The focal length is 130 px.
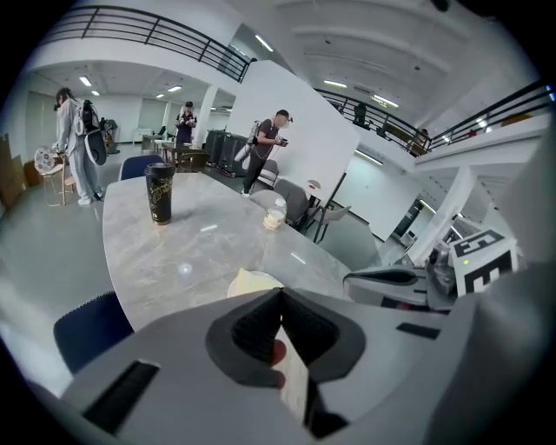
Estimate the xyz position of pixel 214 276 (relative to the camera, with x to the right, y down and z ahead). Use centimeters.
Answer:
(-15.5, 13.0, 27.9)

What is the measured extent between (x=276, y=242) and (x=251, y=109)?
12.672 ft

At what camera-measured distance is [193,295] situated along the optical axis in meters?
0.223

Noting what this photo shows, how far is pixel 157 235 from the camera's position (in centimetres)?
28.9

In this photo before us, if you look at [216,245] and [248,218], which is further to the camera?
[248,218]

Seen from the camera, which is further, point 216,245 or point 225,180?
point 225,180

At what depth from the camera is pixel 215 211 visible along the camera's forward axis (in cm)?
49.7

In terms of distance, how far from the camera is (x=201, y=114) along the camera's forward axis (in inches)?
105.30

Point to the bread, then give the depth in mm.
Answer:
[253,282], 303 mm

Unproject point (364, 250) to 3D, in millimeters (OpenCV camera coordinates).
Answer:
(1811, 618, 2492)

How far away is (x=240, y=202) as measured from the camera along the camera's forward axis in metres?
0.638

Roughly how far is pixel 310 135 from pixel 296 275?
2.920 metres

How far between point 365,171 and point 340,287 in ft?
14.763

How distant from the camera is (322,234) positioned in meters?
2.223

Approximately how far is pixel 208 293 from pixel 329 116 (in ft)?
10.680

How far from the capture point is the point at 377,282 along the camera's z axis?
12.0 centimetres

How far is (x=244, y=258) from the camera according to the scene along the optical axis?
14.26 inches

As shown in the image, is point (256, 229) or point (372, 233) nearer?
point (256, 229)
